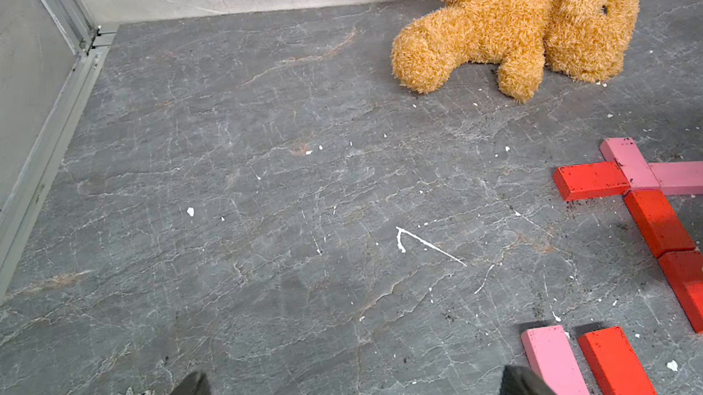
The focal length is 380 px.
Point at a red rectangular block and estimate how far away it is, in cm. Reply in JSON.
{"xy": [627, 388], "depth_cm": 26.5}
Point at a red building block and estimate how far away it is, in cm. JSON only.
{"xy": [680, 264], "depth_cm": 31.7}
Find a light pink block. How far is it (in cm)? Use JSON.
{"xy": [684, 176], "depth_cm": 36.9}
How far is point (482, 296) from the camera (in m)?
0.319
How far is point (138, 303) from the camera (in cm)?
32.0
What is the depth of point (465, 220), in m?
0.359
